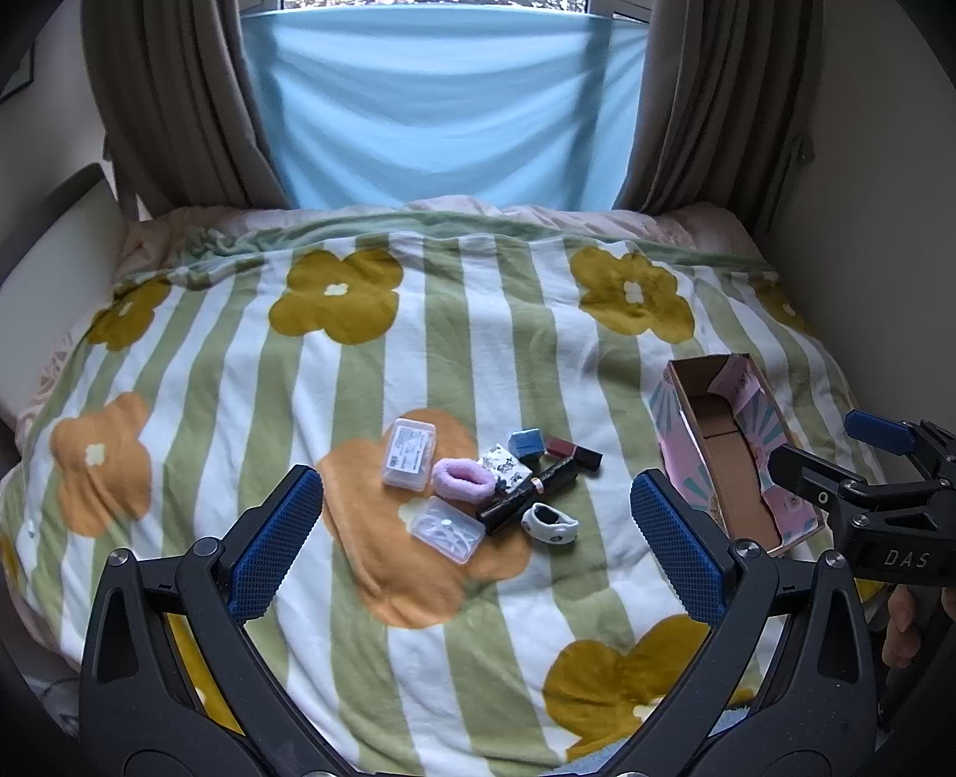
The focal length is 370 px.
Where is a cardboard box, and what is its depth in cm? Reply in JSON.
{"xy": [718, 419], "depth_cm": 50.3}
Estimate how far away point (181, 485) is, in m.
0.38
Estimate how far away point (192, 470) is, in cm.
40.0
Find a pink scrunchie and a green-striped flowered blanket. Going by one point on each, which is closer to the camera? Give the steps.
Pink scrunchie: at (456, 479), depth ~ 42.2 cm
Green-striped flowered blanket: at (260, 357), depth ~ 52.1 cm
Depths: 42.2 < 52.1
Closer to the camera: pink scrunchie
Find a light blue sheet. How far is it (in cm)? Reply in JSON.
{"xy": [502, 106], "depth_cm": 76.5}
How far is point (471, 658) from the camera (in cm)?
30.6
